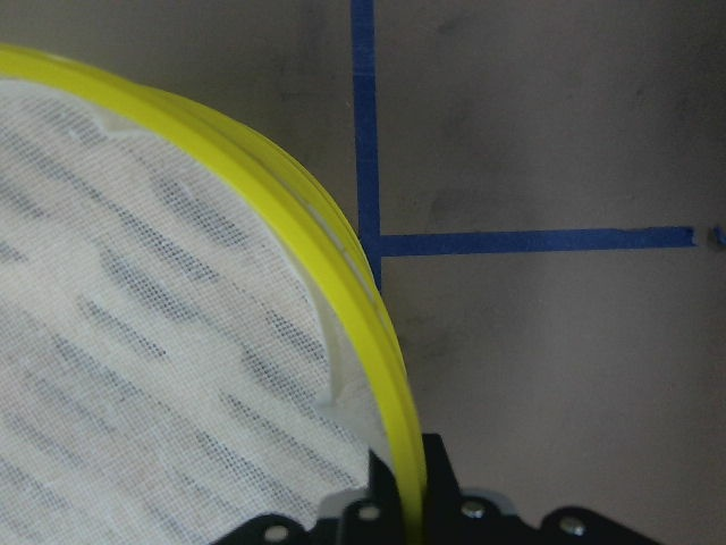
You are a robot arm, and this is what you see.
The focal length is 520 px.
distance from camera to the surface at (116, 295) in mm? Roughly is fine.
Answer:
161 millimetres
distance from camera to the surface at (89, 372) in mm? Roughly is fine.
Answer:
167 millimetres
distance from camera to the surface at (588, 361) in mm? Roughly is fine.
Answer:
259 millimetres
